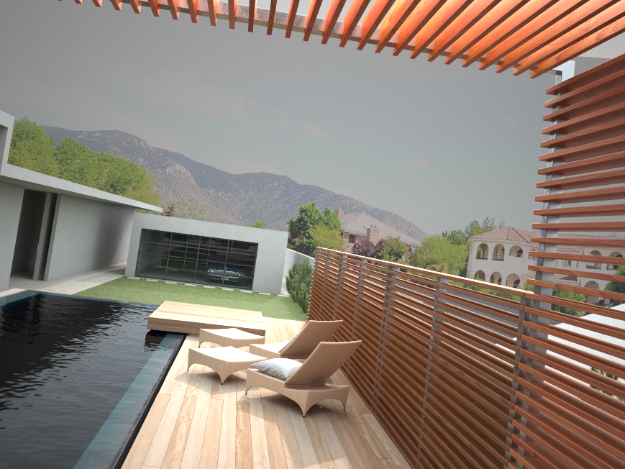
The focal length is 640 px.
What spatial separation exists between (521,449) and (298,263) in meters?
23.7

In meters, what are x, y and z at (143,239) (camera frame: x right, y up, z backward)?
(-7.40, -0.19, -27.96)

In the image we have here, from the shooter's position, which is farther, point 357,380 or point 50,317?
point 50,317

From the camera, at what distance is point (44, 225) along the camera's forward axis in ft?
70.9

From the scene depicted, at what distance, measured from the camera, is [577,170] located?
11.8 feet

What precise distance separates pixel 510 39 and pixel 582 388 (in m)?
1.90

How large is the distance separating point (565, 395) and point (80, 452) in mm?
3703

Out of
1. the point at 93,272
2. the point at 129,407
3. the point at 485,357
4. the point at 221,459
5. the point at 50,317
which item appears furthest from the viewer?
the point at 93,272

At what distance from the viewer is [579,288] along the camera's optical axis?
10.9 ft

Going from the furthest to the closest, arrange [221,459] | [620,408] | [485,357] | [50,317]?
[50,317] → [221,459] → [485,357] → [620,408]

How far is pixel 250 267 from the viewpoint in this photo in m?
28.5

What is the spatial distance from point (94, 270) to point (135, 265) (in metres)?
2.15

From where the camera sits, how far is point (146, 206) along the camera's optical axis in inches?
1221

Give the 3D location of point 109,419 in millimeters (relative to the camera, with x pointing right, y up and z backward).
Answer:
(-1894, -1716, -6090)

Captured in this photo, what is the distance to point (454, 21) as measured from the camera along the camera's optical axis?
3406 millimetres

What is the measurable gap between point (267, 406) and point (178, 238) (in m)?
21.7

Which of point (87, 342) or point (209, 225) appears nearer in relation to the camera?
point (87, 342)

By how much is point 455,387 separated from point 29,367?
5.07 metres

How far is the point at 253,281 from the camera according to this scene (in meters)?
28.4

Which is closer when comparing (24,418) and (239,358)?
(24,418)

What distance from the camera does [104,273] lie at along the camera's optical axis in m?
27.4

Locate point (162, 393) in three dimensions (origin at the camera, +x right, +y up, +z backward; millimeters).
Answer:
(-1650, -1750, -7169)

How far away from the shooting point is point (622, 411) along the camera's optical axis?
288cm
